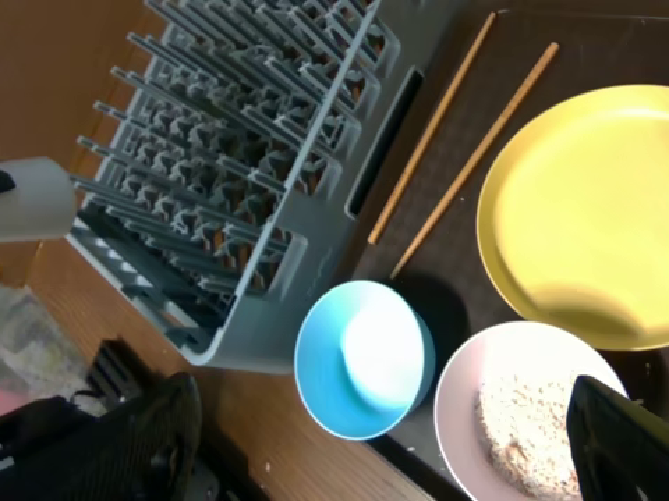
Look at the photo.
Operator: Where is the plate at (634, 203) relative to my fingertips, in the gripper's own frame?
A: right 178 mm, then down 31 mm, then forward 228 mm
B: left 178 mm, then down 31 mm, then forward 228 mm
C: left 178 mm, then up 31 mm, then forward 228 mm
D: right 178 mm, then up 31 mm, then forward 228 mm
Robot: A: right 178 mm, then down 31 mm, then forward 228 mm
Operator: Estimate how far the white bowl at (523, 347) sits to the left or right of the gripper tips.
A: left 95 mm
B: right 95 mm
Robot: B: right 95 mm
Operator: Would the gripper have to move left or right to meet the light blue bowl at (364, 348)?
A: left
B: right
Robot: A: left
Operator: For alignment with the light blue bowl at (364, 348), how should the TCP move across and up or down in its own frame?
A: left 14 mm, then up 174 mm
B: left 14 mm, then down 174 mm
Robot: B: left 14 mm, then down 174 mm
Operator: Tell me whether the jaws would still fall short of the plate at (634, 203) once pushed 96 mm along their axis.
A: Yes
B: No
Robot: A: Yes
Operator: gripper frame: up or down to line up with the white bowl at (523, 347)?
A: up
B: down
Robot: B: down
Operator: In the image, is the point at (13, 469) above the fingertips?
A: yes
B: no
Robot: B: no
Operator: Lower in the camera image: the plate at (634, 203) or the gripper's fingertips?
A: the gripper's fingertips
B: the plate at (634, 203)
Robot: A: the gripper's fingertips
